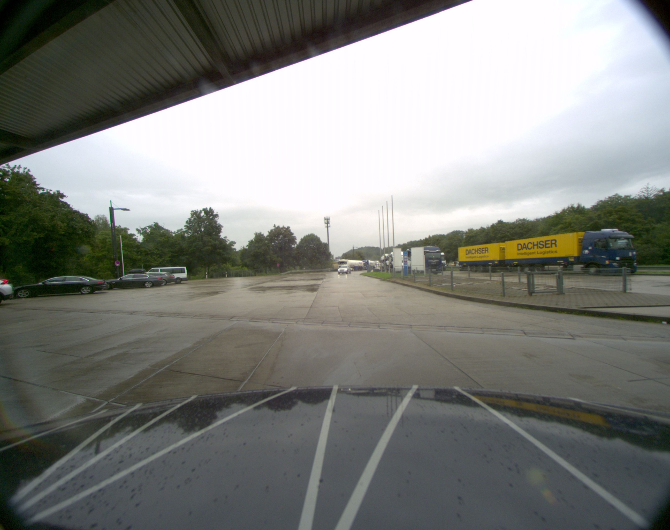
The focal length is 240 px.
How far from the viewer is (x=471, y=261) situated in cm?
3523

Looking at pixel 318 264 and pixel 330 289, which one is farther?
pixel 318 264

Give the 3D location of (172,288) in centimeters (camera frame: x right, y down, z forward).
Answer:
(-1458, 190, 2090)

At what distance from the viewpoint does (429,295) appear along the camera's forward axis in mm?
11964

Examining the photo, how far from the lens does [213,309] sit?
9.69 meters

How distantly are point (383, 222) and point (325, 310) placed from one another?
1076 inches

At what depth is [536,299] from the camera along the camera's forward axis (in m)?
8.62

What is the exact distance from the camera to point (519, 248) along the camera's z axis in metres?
27.6

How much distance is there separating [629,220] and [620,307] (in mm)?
44184

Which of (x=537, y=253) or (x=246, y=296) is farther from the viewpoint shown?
(x=537, y=253)

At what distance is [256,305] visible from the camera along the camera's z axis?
33.9 feet

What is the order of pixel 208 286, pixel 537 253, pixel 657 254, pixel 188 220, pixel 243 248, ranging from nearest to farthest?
pixel 208 286 → pixel 537 253 → pixel 657 254 → pixel 188 220 → pixel 243 248

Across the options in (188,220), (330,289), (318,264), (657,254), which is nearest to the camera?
(330,289)

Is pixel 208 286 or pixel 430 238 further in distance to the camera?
pixel 430 238

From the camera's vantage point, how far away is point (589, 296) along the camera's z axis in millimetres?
8727

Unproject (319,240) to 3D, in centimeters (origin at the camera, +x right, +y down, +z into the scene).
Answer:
(-471, -762, 6546)

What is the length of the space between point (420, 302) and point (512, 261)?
2575 cm

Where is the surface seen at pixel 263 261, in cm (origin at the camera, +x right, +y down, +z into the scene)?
(-1722, -140, 5556)

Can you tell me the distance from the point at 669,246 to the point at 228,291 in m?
53.2

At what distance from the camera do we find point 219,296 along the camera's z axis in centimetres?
1412

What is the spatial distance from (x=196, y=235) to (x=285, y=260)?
2261cm

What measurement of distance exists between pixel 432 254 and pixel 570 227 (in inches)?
1025

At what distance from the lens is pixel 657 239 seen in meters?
31.3
